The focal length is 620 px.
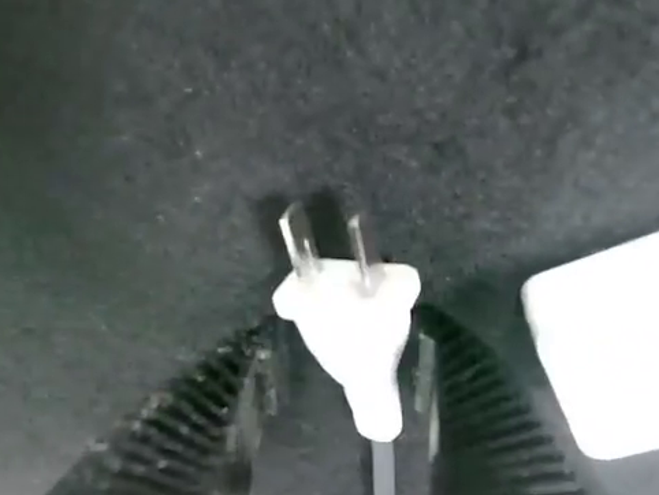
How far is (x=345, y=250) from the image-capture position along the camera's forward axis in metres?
0.12

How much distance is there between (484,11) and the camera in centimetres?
9.5

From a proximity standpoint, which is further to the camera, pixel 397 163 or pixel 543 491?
pixel 397 163

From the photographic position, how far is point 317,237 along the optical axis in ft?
0.38

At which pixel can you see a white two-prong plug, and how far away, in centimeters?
[353, 317], 11.2 centimeters

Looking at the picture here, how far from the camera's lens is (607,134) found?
103mm

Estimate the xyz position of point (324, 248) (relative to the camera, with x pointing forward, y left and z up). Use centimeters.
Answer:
(11.5, 0.1, 0.0)

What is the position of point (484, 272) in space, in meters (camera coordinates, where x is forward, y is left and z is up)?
(0.117, -0.029, -0.005)

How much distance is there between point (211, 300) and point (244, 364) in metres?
0.02

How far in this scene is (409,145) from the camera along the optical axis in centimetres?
10.6

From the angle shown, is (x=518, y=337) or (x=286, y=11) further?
(x=518, y=337)

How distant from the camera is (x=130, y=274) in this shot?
0.12 meters

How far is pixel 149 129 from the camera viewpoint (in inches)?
4.22

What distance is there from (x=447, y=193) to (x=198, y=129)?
0.04 m

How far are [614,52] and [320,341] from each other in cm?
6.8

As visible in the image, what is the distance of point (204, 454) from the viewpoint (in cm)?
9.4

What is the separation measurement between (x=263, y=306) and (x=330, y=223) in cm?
2.3

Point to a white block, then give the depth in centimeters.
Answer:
(652,338), 10.3 centimeters
